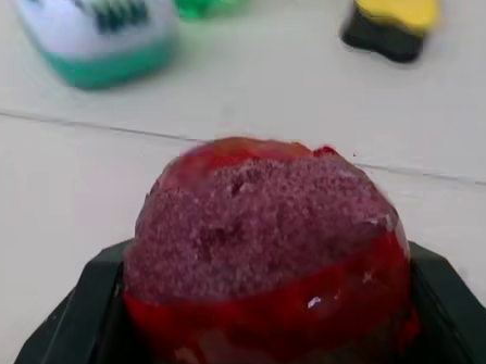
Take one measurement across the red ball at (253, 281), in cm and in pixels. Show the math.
Real span ≈ 4.7 cm
Edges: (124, 267), (408, 298)
Span in pixels = √((408 − 124)² + (298 − 267)²) = 286 px
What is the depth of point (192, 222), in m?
0.067
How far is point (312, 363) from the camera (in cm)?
6.6
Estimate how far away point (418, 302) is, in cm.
7.0
